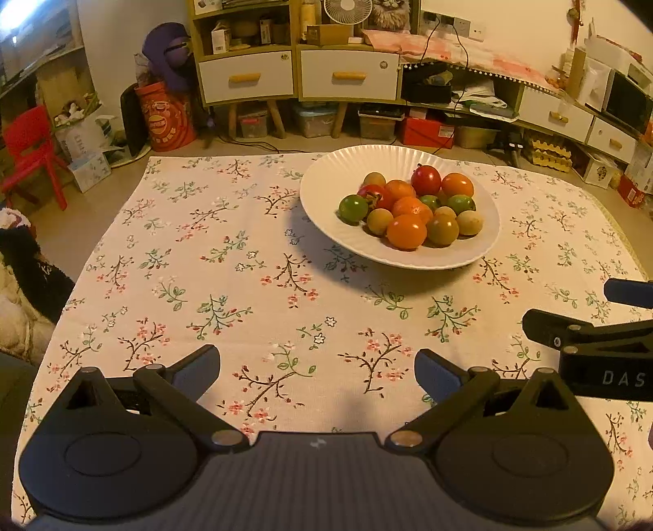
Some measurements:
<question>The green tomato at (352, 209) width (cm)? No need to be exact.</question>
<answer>3 centimetres</answer>
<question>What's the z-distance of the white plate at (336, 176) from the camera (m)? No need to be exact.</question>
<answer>0.33 metres</answer>
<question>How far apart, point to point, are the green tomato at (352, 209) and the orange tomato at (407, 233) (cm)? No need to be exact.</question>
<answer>6 centimetres</answer>
